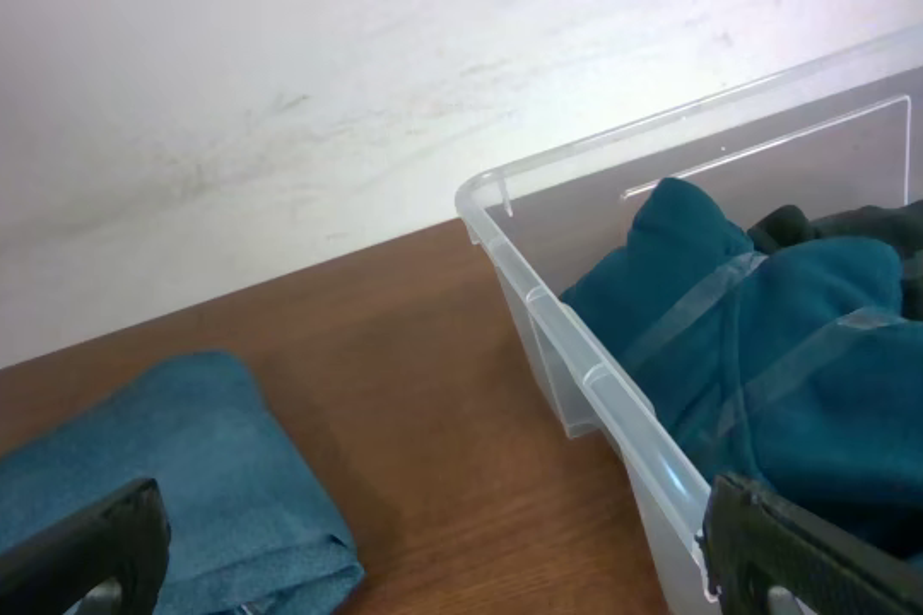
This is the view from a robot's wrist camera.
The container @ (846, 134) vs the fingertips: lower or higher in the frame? higher
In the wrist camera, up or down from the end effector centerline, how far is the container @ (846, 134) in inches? 0.8 up
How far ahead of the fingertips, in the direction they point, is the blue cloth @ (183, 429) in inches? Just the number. 7.7
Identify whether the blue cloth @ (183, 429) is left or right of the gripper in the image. left
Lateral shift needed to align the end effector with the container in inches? 9.7 to the right
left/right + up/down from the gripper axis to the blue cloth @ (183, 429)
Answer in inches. 6.1 to the left and 5.5 down
